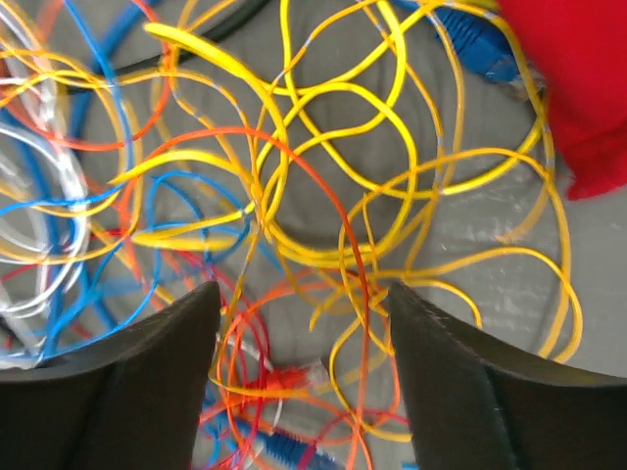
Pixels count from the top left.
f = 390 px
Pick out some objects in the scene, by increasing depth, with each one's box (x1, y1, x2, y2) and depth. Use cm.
1. red cloth: [499, 0, 627, 200]; 11.1 cm
2. blue cable: [393, 0, 519, 84]; 13.7 cm
3. black cable: [68, 0, 269, 94]; 16.0 cm
4. blue cable: [70, 0, 163, 139]; 16.9 cm
5. blue cable: [64, 0, 134, 169]; 17.3 cm
6. white cable: [0, 4, 56, 118]; 17.6 cm
7. white cable: [0, 123, 88, 313]; 17.9 cm
8. red wire: [298, 408, 409, 470]; 18.1 cm
9. blue cable: [204, 384, 344, 470]; 18.2 cm
10. blue cable: [147, 171, 283, 272]; 18.3 cm
11. red connector: [247, 359, 328, 390]; 19.0 cm
12. white cable: [217, 334, 283, 469]; 19.4 cm
13. blue cable: [204, 424, 220, 468]; 21.2 cm

